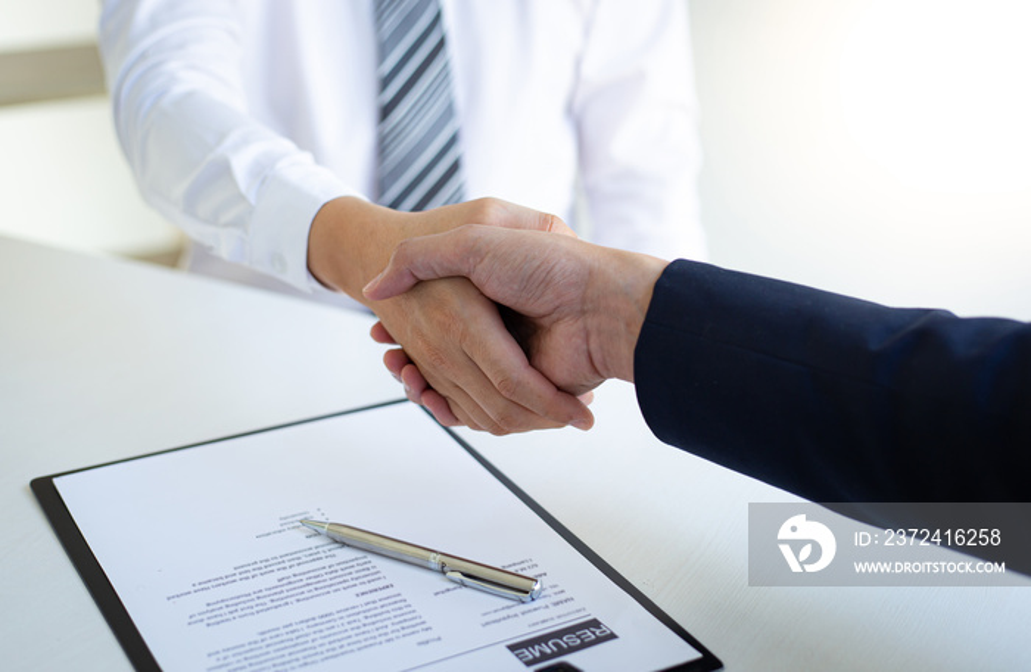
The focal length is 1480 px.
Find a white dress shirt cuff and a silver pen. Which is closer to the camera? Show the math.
White dress shirt cuff: at (290, 221), depth ≈ 112.7 cm
Silver pen: at (433, 562), depth ≈ 78.5 cm
Compare the depths: 78.5 < 112.7
Closer: silver pen
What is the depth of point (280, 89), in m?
1.46
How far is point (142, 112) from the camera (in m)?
1.26
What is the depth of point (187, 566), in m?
0.79
